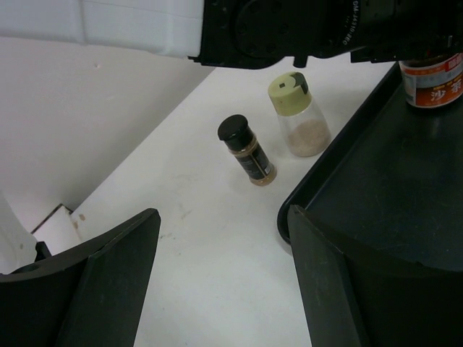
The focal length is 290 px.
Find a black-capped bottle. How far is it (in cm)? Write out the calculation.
Pixel: (246, 151)
Edge pixels: (235, 158), (259, 143)
Span in pixels = √((259 - 235)² + (158 - 143)²) = 28 px
Physical span ≈ 3.6 cm
Depth = focal length · physical span / span in pixels = 290 · 3.6 / 28 = 37.3 cm
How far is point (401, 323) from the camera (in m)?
0.06
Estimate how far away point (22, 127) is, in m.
0.56
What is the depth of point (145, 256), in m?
0.13
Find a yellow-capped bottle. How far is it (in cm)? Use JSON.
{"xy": [298, 115], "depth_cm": 35.2}
